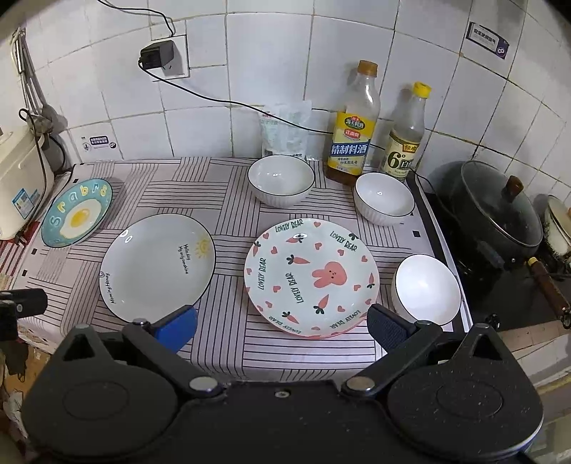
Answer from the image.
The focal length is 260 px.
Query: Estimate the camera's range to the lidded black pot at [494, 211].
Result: Roughly 396 mm.
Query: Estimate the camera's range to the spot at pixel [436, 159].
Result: Roughly 548 mm.
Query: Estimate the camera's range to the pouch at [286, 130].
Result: Roughly 479 mm.
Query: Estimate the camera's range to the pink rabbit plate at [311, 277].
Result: Roughly 396 mm.
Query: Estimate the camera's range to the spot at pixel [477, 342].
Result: Roughly 68 mm.
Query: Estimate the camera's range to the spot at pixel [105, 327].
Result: Roughly 330 mm.
